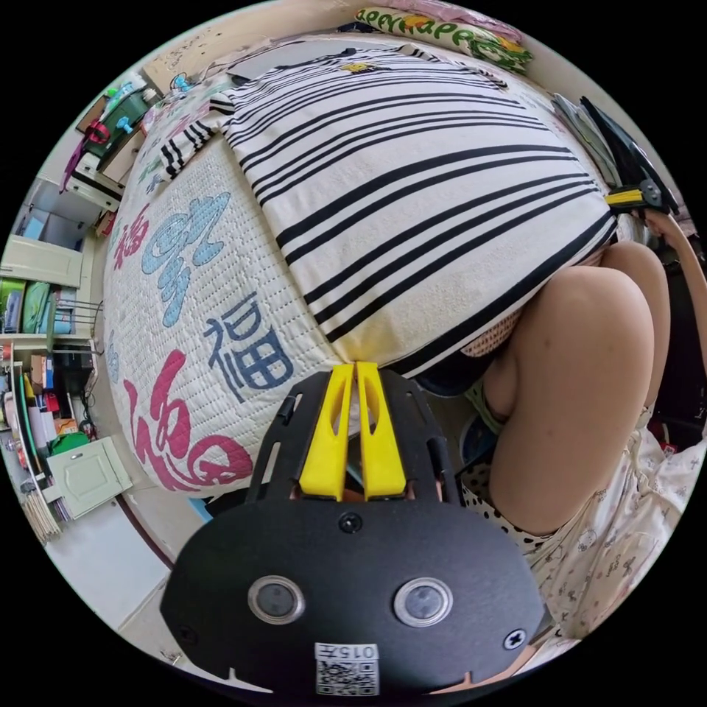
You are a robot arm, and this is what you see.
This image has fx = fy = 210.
### Between the point at column 483, row 437 and the point at column 248, row 317, which is at greater depth?
point at column 483, row 437

### Between the point at column 199, row 253 and the point at column 463, row 450, which is at greater depth?
point at column 463, row 450

### How far is it from the point at column 268, row 191 over to the point at column 248, row 317? Use centimeters.
13.9

### please estimate depth for the point at column 361, row 331
Use centimeters.
17.1

### How far does the point at column 268, row 191 lie from the point of view of this shot? Use centimeters.
16.3

### I want to know how far the point at column 236, row 451 is from the point at column 199, row 253. Use centimeters.
23.1

### How far away from the viewer does the point at column 236, row 451 sit? Use centimeters.
19.0

